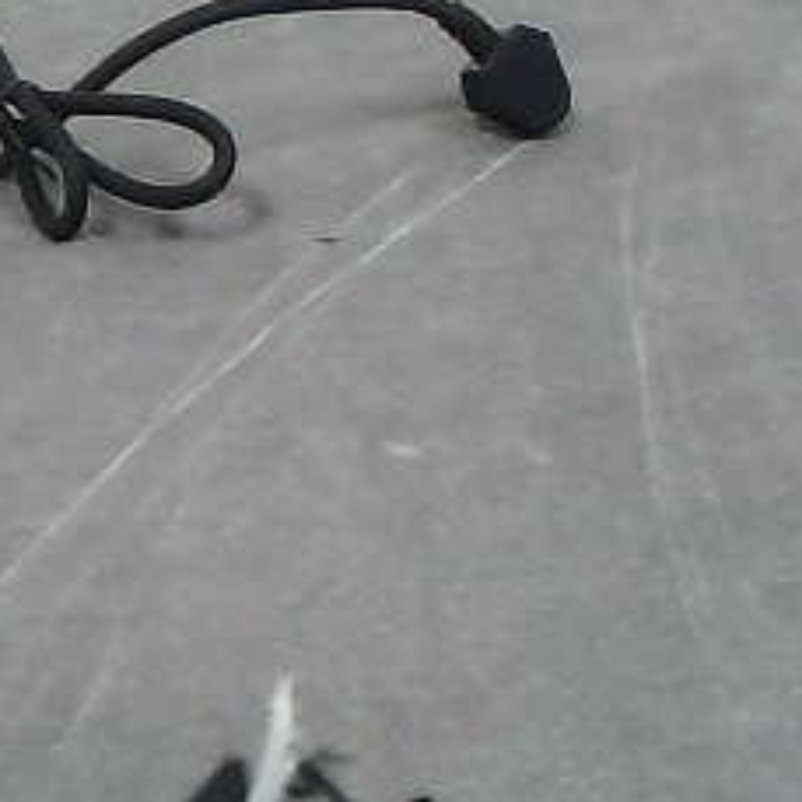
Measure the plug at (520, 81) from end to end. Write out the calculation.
True size: about 3.5 cm
Opposite edges: (489, 53), (564, 122)
Size in the image = sqrt((564 - 489)^2 + (122 - 53)^2) = 102 px
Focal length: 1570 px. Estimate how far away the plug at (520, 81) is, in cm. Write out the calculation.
Distance from the camera = focal length * true size / size in the image = 1570 * 3.5 / 102 = 53.9 cm
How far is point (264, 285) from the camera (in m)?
0.461
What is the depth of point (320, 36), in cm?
64.3
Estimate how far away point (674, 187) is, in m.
0.503
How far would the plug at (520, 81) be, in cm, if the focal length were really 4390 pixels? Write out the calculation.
Distance from the camera = focal length * true size / size in the image = 4390 * 3.5 / 102 = 150.6 cm
